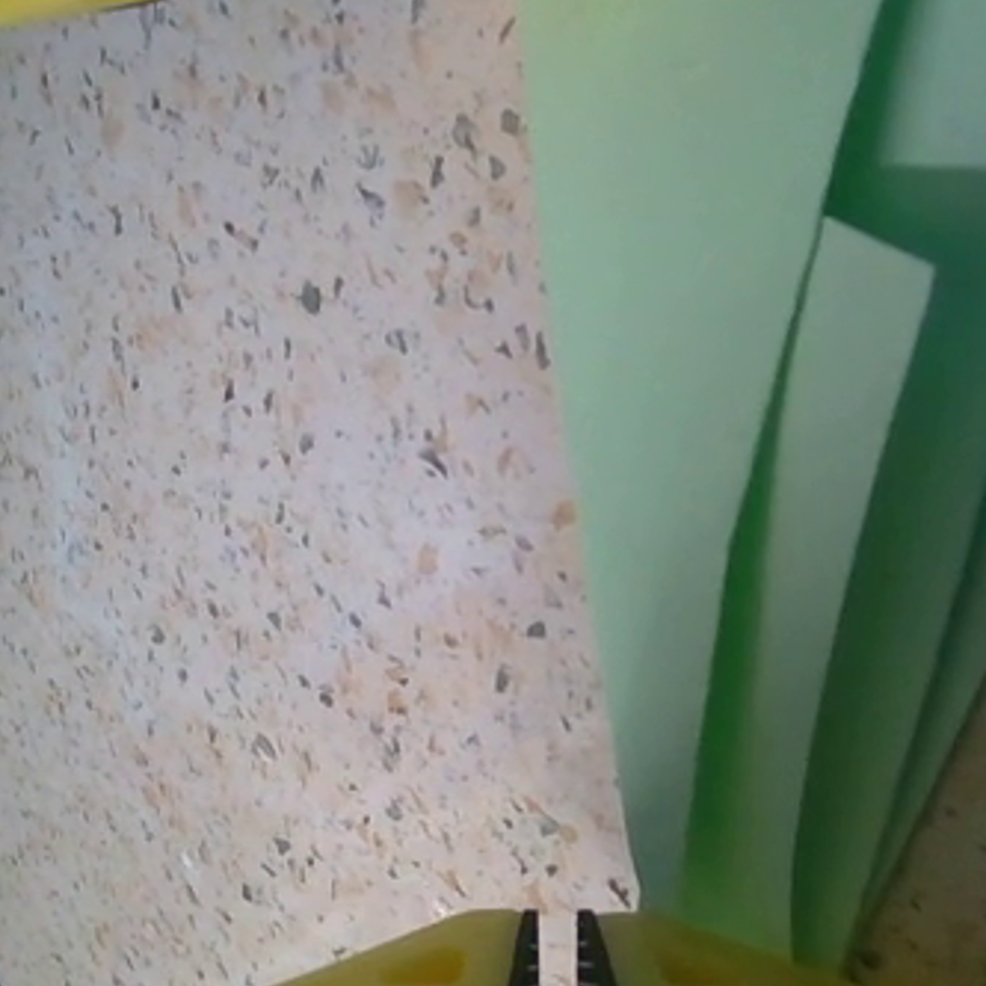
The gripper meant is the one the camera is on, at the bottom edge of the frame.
aim check on the pale green paper seen at x=866, y=300, tolerance 2.4 centimeters
A) No
B) Yes
A
How far off is the pale green paper seen at x=866, y=300 from whoever took this picture?
A) 7.3 centimeters
B) 3.8 centimeters
C) 2.0 centimeters
A
